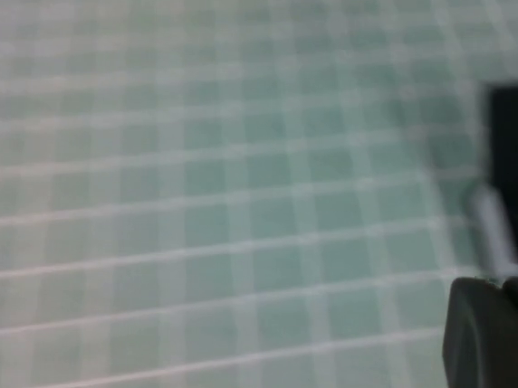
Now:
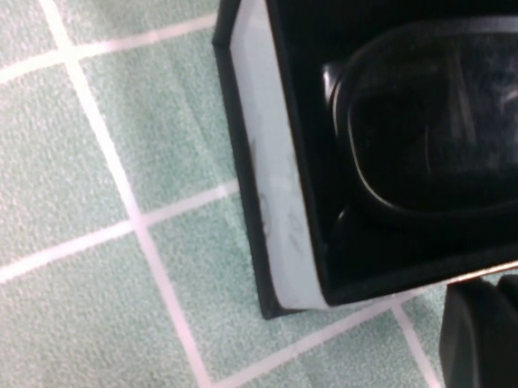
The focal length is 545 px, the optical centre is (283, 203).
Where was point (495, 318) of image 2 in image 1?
on the gripper
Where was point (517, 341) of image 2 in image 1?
on the gripper
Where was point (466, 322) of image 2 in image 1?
on the gripper
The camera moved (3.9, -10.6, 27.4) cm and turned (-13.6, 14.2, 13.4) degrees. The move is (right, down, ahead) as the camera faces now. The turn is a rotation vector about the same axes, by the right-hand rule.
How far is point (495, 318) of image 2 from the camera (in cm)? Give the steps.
In image 1: it moves with the camera, so can't triangulate
Estimated depth ≈ 9.0 cm
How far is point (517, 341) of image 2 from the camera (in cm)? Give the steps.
In image 1: it moves with the camera, so can't triangulate
Estimated depth ≈ 8.3 cm
